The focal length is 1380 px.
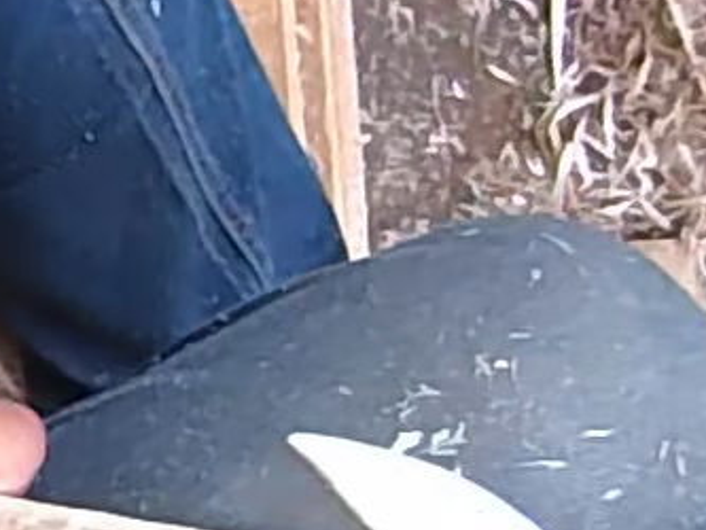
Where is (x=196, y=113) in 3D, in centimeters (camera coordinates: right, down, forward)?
(-5.8, -5.6, 50.7)

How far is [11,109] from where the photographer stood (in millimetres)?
466

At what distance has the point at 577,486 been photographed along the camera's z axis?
26.6cm

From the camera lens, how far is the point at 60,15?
1.464 feet

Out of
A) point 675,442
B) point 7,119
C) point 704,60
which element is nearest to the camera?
point 675,442

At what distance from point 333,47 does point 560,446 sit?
1.798 feet

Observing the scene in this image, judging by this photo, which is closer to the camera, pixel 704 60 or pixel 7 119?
pixel 7 119

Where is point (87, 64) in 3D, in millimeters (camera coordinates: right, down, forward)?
(-89, -67, 463)

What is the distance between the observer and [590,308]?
28.5 centimetres

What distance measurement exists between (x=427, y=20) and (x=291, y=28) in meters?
0.200

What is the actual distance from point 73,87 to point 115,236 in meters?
0.065

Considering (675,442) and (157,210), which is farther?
(157,210)

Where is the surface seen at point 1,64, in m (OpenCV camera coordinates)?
(-0.116, -0.066, 0.451)

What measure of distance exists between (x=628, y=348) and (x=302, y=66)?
501 millimetres

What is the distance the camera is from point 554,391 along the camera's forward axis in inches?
10.73

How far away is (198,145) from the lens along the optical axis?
0.512 m

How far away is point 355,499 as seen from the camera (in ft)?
0.751

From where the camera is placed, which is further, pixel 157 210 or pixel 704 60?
pixel 704 60

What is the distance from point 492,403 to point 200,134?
0.871 feet

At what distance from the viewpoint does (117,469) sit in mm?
278

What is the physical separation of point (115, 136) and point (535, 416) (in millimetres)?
257

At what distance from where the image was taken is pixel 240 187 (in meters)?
0.540

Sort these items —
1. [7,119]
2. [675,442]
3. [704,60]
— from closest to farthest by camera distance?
[675,442]
[7,119]
[704,60]
